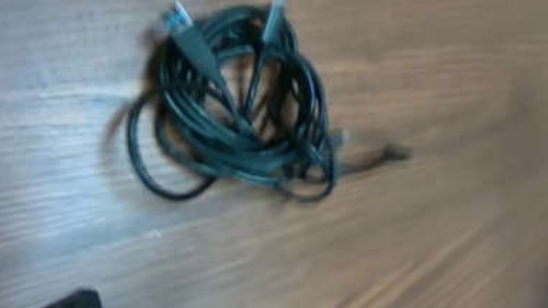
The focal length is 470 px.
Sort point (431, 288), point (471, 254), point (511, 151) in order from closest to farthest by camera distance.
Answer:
point (431, 288) < point (471, 254) < point (511, 151)

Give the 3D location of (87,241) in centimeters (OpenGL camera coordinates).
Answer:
(-9.2, -4.4, -24.5)

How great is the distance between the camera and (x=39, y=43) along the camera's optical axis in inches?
9.60

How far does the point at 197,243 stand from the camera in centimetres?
27.1

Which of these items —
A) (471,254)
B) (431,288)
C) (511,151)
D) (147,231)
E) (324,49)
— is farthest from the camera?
(511,151)

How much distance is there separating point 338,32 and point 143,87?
0.149 meters

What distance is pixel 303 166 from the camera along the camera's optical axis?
11.16 inches

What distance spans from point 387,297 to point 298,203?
10.4cm

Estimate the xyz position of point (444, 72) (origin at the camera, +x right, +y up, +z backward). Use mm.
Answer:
(150, 72, -393)

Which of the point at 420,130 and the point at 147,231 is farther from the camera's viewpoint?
the point at 420,130

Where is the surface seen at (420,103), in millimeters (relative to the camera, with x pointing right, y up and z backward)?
(122, 42, -373)

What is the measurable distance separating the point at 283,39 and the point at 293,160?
0.074m

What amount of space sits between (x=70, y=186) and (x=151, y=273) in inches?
2.40

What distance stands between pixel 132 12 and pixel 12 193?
0.111m

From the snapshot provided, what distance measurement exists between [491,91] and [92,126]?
350 millimetres

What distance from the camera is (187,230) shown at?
26.9cm

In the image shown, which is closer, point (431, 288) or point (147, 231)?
point (147, 231)

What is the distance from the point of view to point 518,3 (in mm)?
463

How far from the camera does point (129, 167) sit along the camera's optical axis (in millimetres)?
258

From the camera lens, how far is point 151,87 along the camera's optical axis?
268 mm

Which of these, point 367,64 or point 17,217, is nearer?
point 17,217

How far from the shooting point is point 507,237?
1.360 ft

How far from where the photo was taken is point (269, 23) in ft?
0.870
